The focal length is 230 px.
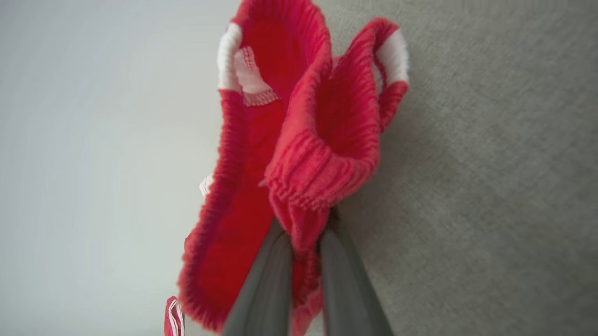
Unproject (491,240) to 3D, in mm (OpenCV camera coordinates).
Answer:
(61, 23, 71)

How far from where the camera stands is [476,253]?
0.074 metres

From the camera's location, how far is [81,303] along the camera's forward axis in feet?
2.249

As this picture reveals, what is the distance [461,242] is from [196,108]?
0.465 meters

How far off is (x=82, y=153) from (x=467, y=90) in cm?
58.8

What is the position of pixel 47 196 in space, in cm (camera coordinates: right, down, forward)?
(-52.5, 6.1, 45.4)

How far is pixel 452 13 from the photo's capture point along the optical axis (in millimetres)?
92

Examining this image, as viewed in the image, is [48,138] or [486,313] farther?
[48,138]

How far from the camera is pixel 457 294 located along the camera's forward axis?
77 millimetres

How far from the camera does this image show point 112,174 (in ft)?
1.554

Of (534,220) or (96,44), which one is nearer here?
(534,220)

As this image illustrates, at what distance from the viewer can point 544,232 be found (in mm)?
62

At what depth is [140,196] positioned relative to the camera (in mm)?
528

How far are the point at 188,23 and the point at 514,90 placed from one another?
423 millimetres

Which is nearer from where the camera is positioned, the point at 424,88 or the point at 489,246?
the point at 489,246

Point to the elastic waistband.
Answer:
(322,159)

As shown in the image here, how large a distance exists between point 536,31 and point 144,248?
0.804 m

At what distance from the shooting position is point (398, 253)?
0.095 meters
